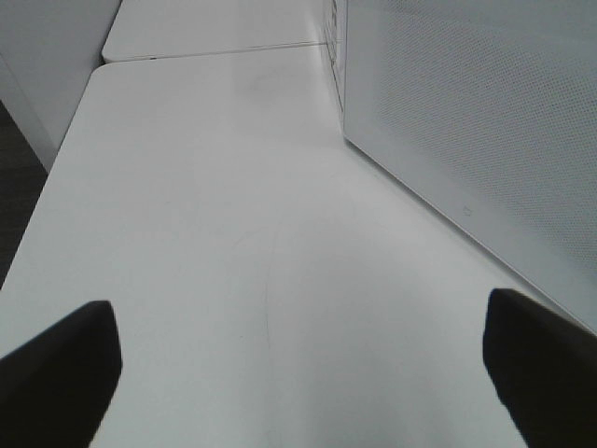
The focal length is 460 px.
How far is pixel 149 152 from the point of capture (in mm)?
566

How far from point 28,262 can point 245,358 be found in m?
0.25

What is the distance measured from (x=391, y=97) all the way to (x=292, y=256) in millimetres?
179

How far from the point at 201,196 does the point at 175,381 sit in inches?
8.08

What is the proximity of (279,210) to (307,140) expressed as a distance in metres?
0.12

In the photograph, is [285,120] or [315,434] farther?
[285,120]

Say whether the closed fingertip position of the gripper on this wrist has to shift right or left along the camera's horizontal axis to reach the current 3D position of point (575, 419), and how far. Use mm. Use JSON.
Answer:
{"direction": "right", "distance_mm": 52}

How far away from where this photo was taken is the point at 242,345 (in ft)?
1.25

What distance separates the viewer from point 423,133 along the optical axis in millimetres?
422

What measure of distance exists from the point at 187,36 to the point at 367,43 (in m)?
0.43

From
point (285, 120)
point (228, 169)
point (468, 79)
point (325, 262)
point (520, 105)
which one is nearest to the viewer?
point (520, 105)

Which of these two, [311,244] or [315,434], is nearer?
[315,434]

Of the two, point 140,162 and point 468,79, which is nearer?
point 468,79

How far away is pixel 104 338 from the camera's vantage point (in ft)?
0.37

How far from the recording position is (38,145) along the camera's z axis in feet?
1.91

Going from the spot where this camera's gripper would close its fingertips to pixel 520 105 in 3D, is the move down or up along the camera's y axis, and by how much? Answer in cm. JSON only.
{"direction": "up", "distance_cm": 10.0}

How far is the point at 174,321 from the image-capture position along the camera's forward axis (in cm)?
40.2

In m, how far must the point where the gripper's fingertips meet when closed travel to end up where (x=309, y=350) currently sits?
0.27

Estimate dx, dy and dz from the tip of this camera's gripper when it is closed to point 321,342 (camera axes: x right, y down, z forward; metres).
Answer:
(0.020, 0.082, 0.257)

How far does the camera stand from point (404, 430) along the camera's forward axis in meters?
0.33

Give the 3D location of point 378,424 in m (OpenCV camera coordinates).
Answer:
(0.058, 0.157, 0.331)

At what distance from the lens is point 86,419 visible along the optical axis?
0.340ft

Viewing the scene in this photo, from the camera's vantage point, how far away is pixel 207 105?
0.63 m

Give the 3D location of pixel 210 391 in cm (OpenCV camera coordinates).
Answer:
(-6.6, 14.5, 35.7)

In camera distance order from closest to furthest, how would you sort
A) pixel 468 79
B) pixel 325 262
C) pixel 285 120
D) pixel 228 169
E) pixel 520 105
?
pixel 520 105 → pixel 468 79 → pixel 325 262 → pixel 228 169 → pixel 285 120

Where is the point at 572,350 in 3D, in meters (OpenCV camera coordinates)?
(0.052, 0.027, 0.087)
